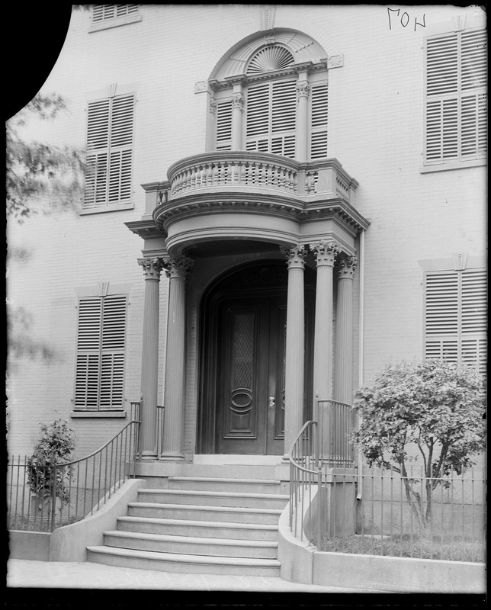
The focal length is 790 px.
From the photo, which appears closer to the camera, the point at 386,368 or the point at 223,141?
the point at 386,368

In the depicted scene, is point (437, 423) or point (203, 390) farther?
point (203, 390)

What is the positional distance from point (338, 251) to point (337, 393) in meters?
2.29

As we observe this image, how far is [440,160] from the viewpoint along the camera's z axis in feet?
43.6

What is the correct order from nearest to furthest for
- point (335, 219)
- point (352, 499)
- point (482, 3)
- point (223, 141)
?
point (482, 3) → point (352, 499) → point (335, 219) → point (223, 141)

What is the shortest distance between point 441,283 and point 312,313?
7.87ft

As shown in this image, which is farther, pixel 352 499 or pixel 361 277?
pixel 361 277

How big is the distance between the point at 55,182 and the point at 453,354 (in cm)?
704

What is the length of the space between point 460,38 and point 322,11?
2638 mm

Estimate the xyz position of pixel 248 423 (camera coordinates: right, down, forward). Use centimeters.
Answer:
(6, 213, 1426)

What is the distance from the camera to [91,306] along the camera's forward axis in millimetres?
15773

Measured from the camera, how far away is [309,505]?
972 cm

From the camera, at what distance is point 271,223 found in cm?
1234

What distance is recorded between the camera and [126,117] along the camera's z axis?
16203mm

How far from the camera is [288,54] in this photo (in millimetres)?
15031

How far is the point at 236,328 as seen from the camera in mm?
14609

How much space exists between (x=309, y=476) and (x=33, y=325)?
8264 mm

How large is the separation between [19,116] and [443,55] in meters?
7.41

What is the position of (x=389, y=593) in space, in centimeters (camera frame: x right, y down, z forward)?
(146, 292, 802)

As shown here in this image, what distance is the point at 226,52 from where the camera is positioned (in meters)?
15.4

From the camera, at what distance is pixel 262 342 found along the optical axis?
14.3 metres

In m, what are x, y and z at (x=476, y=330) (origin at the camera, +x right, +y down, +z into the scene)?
(3.70, 0.41, 12.68)

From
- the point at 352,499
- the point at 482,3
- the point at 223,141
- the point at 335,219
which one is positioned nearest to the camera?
the point at 482,3
